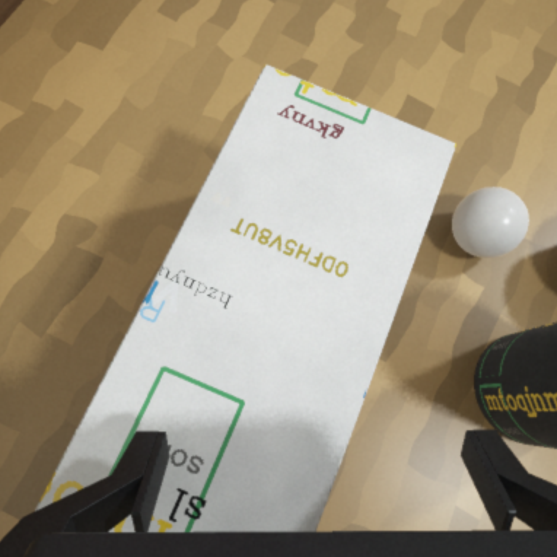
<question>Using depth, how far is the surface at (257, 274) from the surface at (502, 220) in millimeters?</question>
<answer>162 mm</answer>
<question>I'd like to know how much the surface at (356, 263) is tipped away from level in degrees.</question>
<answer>0°</answer>
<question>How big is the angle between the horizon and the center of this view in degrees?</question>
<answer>74°</answer>
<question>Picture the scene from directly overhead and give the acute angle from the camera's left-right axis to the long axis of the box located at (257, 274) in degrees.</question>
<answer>67°</answer>
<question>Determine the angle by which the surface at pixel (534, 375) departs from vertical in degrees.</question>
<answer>0°</answer>
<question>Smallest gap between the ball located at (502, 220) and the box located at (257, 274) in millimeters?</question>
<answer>37 mm</answer>
